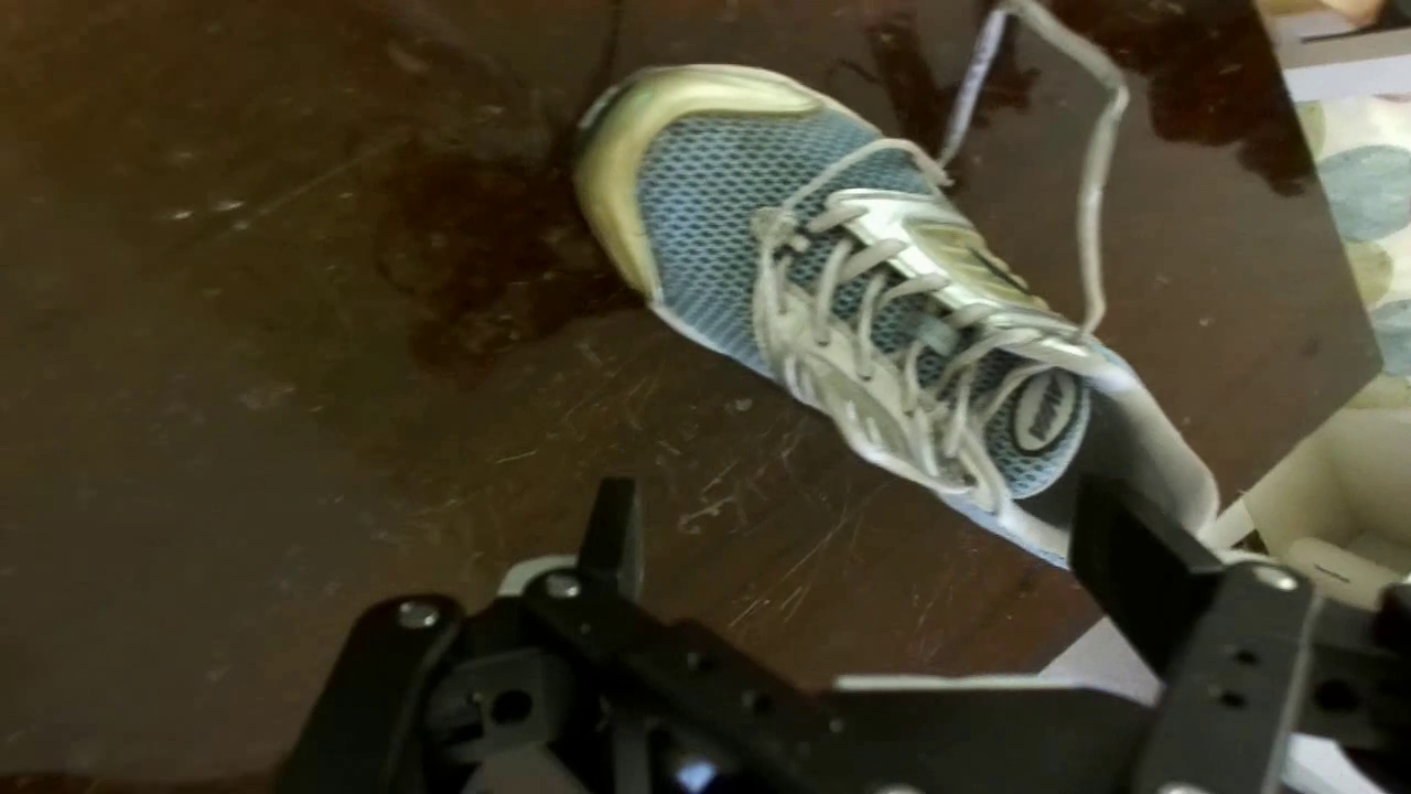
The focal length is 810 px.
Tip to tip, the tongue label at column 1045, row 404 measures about 0.025 metres.
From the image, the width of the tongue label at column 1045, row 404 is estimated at 0.018 metres.
